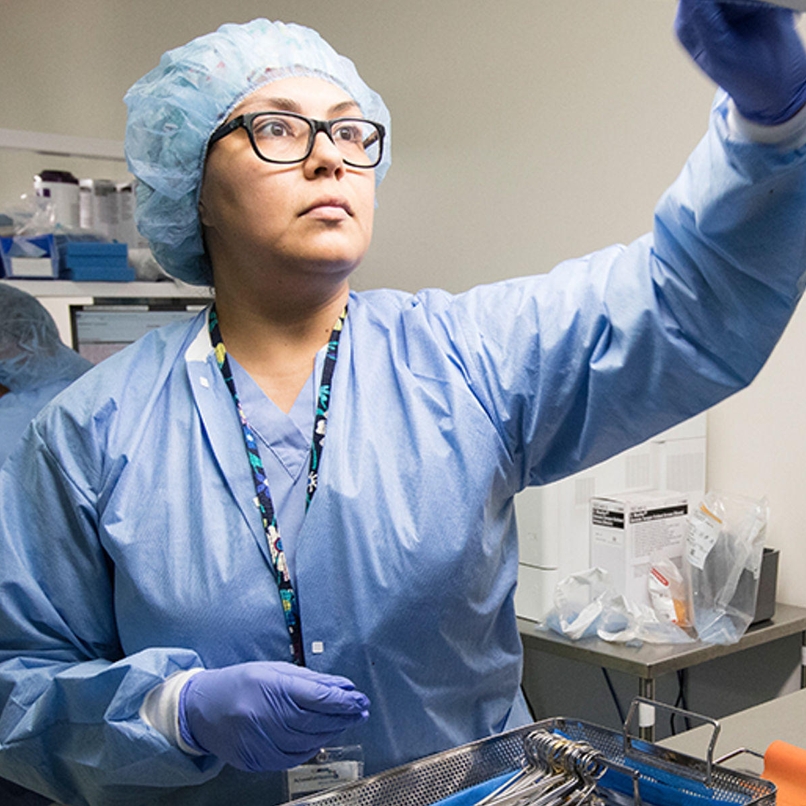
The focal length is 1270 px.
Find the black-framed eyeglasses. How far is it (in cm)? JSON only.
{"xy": [304, 136], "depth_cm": 106.4}
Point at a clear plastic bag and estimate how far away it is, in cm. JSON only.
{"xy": [607, 613], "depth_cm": 193.6}
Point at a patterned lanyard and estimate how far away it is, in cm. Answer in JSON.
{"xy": [264, 491], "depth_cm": 101.2}
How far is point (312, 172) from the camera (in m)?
1.046
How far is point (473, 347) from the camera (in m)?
1.058
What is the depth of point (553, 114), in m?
2.466
